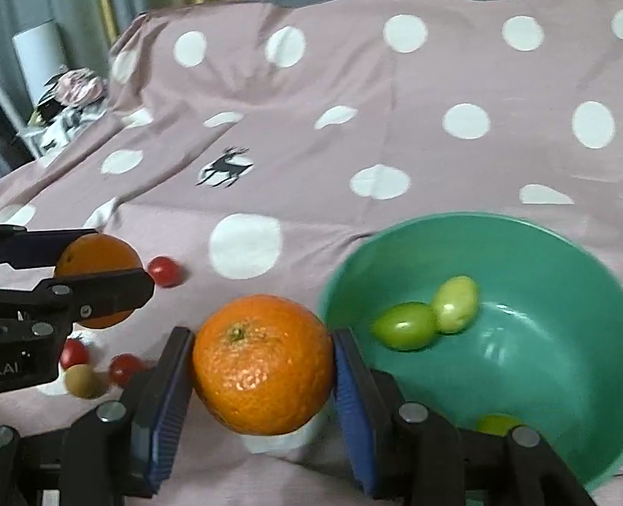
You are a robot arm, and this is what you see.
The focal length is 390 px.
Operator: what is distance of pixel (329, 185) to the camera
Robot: The depth is 446 millimetres.
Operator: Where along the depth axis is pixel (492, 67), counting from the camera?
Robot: It's about 503 millimetres away.
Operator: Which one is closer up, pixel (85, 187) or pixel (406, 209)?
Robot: Pixel (406, 209) is closer to the camera.
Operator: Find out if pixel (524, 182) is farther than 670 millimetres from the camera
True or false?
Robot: False
